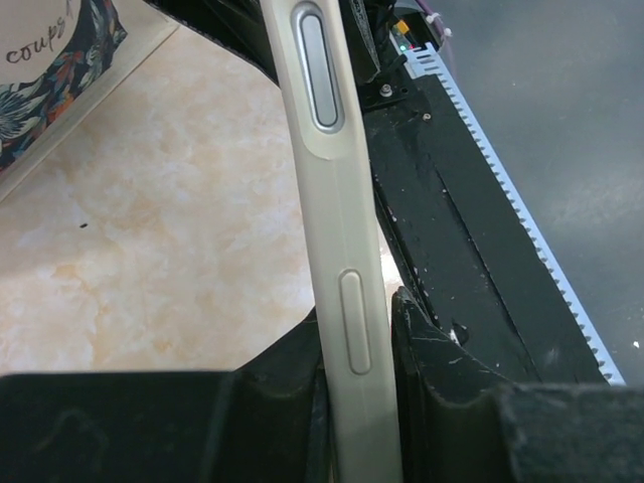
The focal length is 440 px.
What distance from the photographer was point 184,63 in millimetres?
505

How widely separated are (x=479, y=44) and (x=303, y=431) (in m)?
0.538

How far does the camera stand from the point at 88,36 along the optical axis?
38.8 centimetres

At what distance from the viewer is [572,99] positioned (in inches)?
18.03

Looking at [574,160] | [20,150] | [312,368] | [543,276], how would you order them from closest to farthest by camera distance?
[312,368] → [543,276] → [20,150] → [574,160]

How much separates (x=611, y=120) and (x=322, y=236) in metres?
0.501

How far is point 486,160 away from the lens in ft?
1.399

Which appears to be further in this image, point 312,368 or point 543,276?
point 543,276

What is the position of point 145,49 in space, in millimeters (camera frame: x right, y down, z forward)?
(-197, -216, 511)

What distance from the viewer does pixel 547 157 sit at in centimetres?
42.7

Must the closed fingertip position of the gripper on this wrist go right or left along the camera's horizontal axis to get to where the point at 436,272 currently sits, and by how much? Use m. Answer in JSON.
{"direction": "right", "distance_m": 0.087}

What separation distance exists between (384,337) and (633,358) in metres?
0.370

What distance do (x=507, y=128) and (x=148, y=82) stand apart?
392 mm

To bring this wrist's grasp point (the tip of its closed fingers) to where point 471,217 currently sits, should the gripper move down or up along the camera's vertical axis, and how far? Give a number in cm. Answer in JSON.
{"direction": "up", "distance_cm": 4.2}

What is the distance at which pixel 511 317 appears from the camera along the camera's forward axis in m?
0.359

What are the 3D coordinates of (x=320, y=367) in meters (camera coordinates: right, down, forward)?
(0.000, 0.025, 0.087)

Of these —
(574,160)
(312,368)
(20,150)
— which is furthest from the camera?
(574,160)

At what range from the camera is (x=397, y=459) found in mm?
78

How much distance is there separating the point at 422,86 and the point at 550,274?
245 mm

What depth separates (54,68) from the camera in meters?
0.351

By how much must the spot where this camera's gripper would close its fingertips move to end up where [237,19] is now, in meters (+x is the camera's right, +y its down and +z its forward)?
(-0.045, -0.095, 0.004)

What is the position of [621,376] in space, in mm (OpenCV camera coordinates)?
(248, 112, 333)

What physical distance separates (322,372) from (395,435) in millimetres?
21

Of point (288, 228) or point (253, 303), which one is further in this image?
point (288, 228)

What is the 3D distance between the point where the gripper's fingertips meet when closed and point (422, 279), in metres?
0.247

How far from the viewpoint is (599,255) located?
0.379 metres
